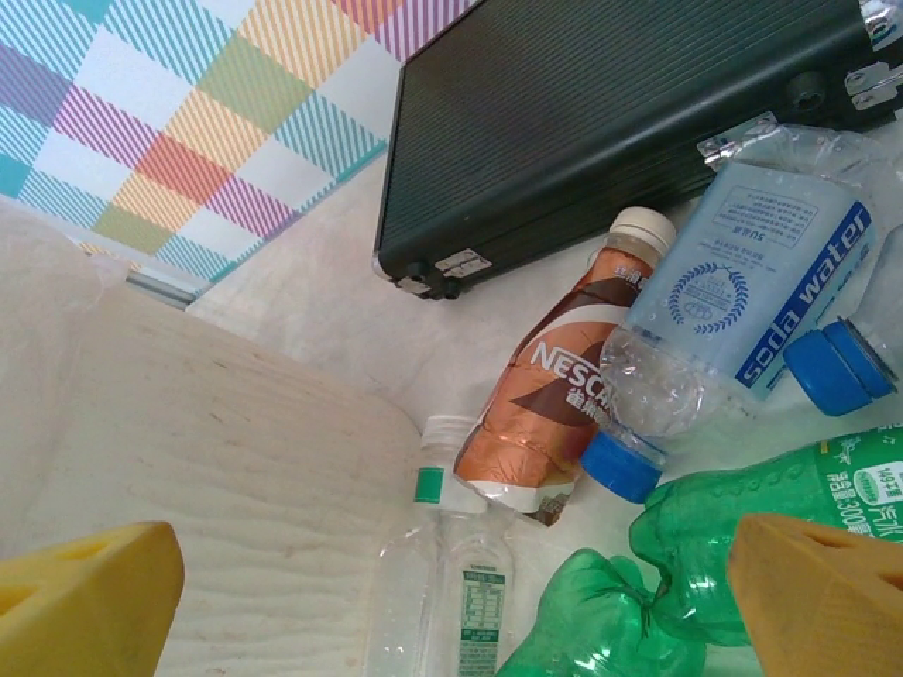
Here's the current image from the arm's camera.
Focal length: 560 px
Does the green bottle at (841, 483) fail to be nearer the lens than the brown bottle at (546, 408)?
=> no
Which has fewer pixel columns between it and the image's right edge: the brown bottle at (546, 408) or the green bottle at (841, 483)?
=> the green bottle
